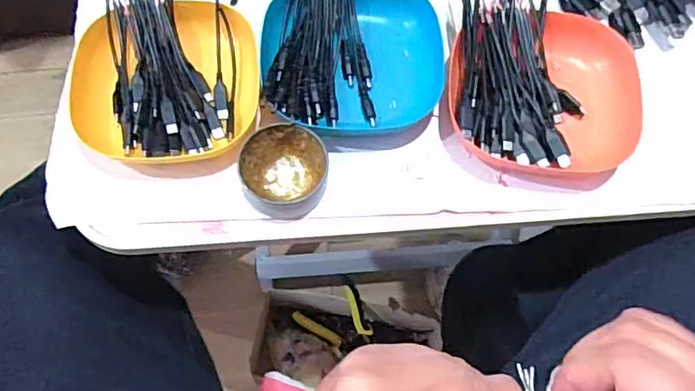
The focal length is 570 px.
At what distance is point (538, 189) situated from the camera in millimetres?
433

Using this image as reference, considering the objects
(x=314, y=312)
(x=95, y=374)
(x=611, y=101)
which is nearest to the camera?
(x=95, y=374)

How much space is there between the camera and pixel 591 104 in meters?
0.452

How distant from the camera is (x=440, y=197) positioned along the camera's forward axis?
42.1 centimetres

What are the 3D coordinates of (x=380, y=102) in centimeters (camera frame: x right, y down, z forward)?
(2.5, -7.2, 44.9)

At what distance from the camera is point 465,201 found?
425 millimetres

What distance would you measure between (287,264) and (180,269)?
6.98 inches

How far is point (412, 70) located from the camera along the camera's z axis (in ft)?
1.492

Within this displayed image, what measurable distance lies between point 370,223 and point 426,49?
5.74 inches

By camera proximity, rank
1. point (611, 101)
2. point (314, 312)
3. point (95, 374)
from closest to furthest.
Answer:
point (95, 374)
point (611, 101)
point (314, 312)

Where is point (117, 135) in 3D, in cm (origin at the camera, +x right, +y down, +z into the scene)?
(-17.3, -4.4, 41.8)

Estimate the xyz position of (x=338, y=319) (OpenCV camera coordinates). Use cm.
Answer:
(-1.6, 19.2, 87.6)

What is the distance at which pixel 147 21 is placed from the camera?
1.450ft

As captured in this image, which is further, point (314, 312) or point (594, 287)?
point (314, 312)

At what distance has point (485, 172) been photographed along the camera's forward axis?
1.427 feet

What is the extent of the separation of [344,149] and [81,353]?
247 millimetres

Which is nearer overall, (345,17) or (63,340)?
(63,340)

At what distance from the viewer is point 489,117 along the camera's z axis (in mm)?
419

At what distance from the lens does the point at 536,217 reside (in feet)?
1.425

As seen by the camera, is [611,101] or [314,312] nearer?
[611,101]

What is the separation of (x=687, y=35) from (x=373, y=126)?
275 millimetres

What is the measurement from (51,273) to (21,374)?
7.6cm

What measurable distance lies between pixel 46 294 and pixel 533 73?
0.406 meters
